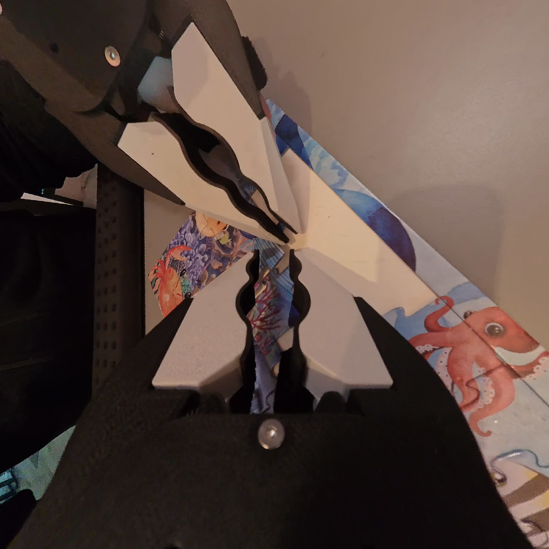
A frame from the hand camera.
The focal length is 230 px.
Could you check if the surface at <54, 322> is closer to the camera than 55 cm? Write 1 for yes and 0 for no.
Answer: 1
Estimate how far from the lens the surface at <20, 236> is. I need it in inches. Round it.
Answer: about 11 in
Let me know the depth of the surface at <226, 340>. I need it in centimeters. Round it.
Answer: about 8 cm
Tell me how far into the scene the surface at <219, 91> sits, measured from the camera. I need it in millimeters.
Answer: about 101 mm
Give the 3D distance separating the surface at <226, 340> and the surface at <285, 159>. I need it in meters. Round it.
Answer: about 0.14 m
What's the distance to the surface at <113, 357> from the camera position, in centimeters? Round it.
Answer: about 26 cm
